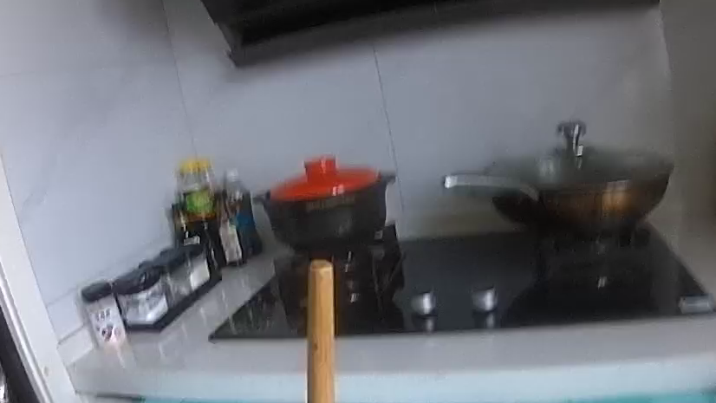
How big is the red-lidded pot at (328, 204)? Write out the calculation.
Real size ≈ 20.2 cm
Edge pixels: (266, 211), (384, 190)
Size in pixels = √((384 - 266)² + (211 - 190)²) = 120 px
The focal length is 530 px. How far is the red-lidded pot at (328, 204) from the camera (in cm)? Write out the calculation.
Distance = focal length × real size / size in pixels = 530 × 20.2 / 120 = 89.2 cm
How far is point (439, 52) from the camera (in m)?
1.001
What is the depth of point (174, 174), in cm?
117.2
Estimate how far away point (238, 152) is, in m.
1.221
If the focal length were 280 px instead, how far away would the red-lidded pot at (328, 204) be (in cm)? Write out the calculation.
Distance = focal length × real size / size in pixels = 280 × 20.2 / 120 = 47.1 cm
